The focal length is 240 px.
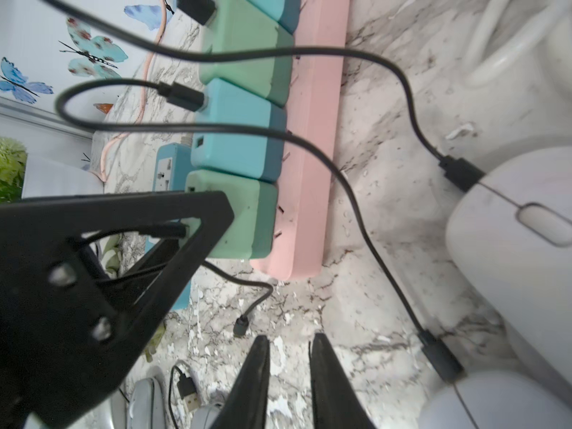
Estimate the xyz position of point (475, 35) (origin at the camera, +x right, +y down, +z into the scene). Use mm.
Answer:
(86, -75, 109)

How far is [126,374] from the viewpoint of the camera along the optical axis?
0.247 feet

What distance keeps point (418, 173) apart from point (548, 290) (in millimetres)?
64

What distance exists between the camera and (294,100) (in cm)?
13.6

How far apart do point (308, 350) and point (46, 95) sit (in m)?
0.77

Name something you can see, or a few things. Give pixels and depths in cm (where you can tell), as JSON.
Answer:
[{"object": "thin black cable", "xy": [241, 328]}, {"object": "pink power strip", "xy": [309, 190], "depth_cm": 12.9}, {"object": "black cable plug", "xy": [460, 172]}, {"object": "marble table", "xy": [384, 222], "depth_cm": 13.0}]

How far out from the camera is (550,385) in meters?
0.08

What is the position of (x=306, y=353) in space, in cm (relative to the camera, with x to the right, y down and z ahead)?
(1.3, 8.2, 15.3)

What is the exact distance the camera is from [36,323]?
0.06 meters

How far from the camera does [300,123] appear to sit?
0.436ft

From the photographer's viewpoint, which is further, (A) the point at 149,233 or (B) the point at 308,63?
(B) the point at 308,63

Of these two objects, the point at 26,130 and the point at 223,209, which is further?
the point at 26,130

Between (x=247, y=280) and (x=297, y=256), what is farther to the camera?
(x=247, y=280)

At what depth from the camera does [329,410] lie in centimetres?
6.2

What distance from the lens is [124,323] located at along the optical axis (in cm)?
7.8

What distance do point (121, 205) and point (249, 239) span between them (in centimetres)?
5.8

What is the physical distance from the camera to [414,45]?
129mm

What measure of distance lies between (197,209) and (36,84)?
0.71 m
